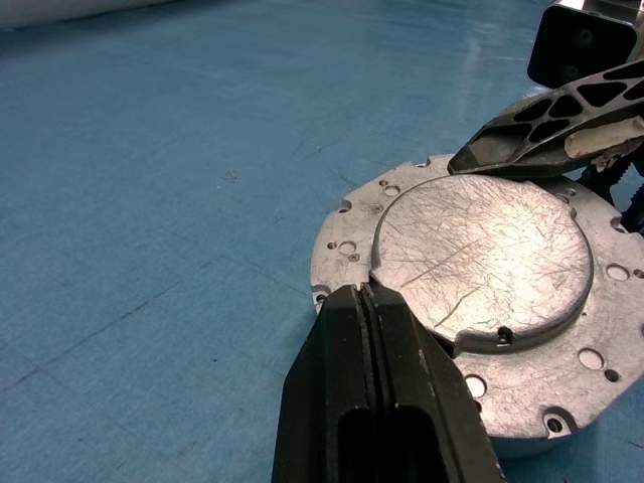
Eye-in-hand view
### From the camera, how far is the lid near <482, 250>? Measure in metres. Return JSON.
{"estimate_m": 0.107}

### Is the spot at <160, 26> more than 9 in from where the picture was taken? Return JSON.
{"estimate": true}

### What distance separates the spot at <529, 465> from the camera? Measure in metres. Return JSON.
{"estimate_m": 0.110}

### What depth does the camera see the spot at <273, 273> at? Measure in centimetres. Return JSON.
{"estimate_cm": 15.9}

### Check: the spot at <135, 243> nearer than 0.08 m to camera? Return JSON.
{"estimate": false}

